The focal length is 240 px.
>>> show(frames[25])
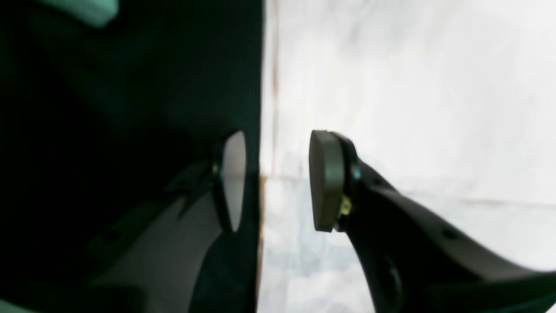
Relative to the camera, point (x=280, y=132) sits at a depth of 190 mm.
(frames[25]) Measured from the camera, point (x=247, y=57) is 182 mm away.
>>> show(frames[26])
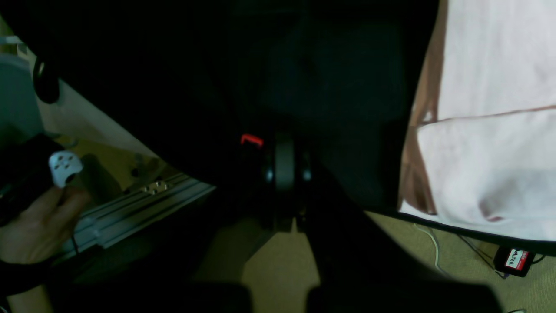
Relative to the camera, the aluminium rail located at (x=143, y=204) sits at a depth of 481 mm.
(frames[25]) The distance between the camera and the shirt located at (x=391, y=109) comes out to 175 mm.
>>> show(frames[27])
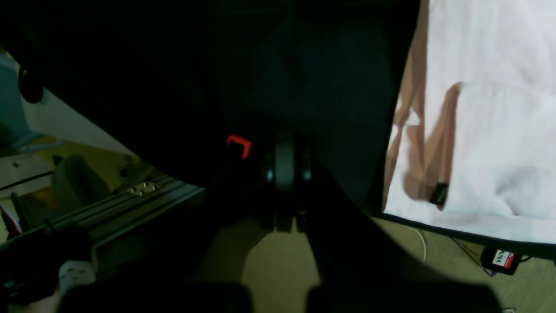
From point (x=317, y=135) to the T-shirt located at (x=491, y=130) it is 126 mm.
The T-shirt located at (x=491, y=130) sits 151 mm from the camera.
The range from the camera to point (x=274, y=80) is 228 mm.
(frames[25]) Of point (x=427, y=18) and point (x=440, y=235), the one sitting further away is point (x=427, y=18).
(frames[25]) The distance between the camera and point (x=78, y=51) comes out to 176 mm.
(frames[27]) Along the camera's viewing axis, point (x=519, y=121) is 145 mm out.
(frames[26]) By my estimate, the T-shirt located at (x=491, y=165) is 153 mm from the camera.
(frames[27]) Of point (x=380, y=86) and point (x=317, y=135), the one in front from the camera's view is point (x=380, y=86).
